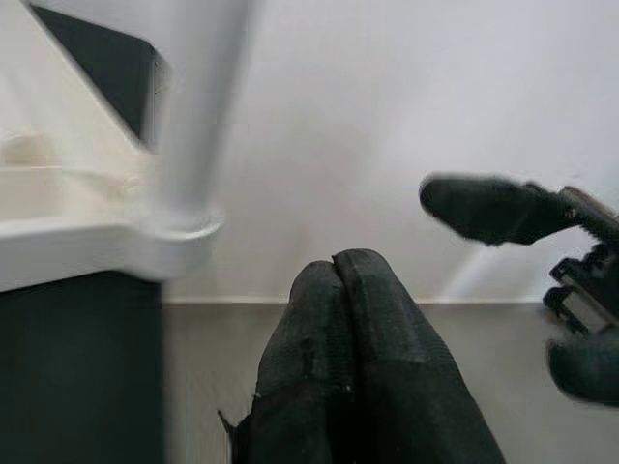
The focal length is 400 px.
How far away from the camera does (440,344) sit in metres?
0.07

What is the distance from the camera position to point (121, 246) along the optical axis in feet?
0.71

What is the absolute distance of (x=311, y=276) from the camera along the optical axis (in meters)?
0.08

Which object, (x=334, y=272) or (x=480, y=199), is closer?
(x=334, y=272)

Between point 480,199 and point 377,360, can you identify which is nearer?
point 377,360

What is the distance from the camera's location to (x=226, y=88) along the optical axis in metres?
0.20

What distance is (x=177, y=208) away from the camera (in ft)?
0.75

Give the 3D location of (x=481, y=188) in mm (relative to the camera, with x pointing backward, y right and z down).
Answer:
(-186, 80, -20)

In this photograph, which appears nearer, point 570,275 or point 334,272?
point 334,272

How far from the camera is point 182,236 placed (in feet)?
0.75

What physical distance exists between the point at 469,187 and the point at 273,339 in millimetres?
147

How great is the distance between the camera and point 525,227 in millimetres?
195

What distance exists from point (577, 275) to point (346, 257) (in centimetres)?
17.6

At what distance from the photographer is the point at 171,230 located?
23.2cm

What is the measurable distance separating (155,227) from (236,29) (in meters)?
0.12

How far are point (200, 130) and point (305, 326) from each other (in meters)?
0.16

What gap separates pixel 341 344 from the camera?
6.6cm

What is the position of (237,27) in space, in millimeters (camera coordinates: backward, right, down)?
(-181, -35, -94)

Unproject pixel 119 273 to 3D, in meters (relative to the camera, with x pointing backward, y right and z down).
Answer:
(-0.242, -0.119, 0.026)

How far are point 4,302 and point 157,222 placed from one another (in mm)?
83

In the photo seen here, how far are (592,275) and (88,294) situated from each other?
0.27 meters
